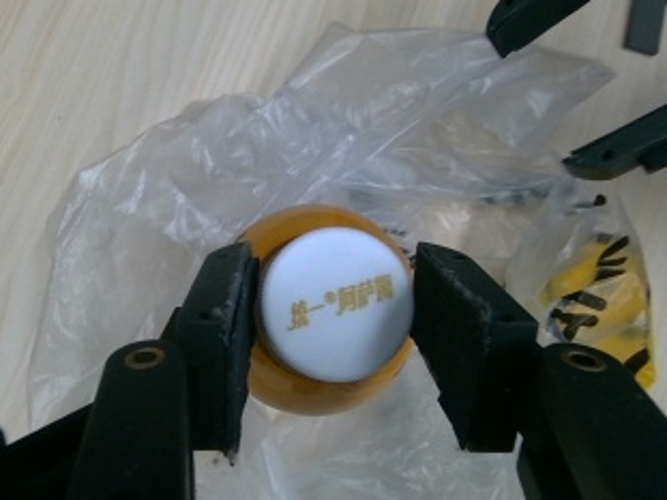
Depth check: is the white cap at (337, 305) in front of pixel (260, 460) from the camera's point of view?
yep
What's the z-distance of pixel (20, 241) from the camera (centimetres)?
23.5
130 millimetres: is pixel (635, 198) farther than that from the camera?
yep
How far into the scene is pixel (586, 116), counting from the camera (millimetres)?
288
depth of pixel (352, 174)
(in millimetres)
239
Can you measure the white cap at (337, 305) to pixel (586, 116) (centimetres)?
26.5
